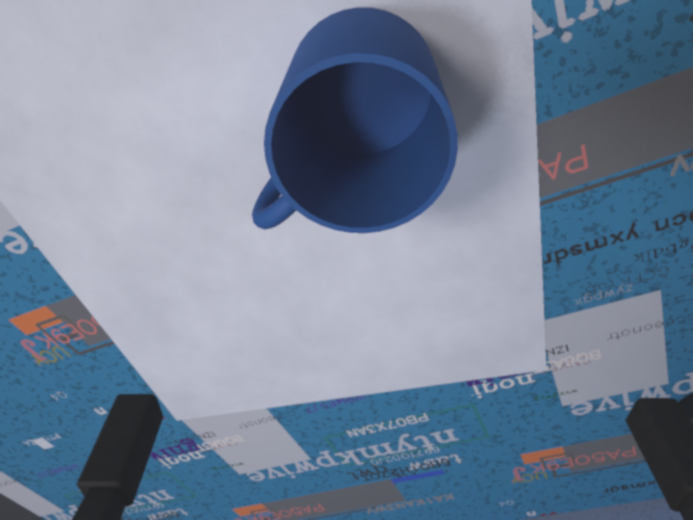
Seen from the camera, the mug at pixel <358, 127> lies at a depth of 27.1 centimeters.
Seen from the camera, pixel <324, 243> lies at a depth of 32.5 centimeters.
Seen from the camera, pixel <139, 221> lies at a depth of 31.9 centimeters.
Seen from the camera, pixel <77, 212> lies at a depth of 31.7 centimeters.
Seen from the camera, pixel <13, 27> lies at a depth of 24.9 centimeters.
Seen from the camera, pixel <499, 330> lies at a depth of 36.8 centimeters.
